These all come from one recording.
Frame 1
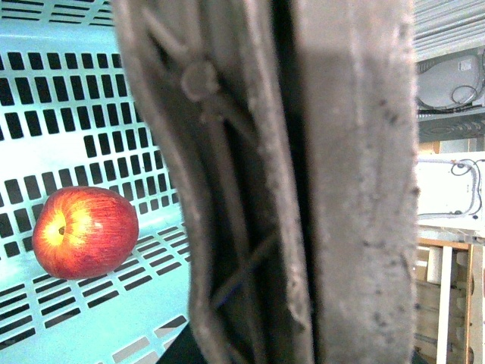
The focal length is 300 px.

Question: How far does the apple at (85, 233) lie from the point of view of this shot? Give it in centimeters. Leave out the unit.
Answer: 22.0

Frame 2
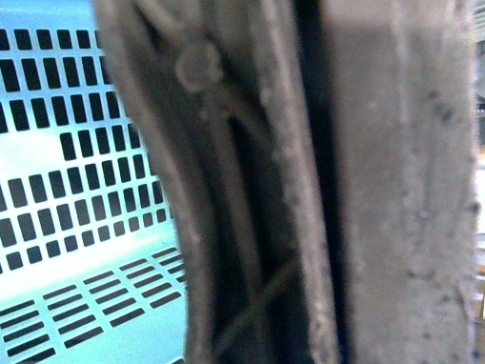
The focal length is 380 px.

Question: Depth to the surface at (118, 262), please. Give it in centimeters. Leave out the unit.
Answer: 32.2

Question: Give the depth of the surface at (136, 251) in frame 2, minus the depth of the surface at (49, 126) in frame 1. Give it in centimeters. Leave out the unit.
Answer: 7.9

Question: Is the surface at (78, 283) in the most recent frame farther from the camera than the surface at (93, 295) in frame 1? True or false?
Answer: true

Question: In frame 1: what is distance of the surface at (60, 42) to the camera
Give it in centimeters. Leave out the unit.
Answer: 24.4

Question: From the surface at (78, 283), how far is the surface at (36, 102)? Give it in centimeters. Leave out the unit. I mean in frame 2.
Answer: 13.8

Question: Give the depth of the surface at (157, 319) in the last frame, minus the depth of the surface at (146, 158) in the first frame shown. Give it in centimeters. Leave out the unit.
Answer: -5.9

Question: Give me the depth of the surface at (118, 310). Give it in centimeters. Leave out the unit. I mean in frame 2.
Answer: 26.8

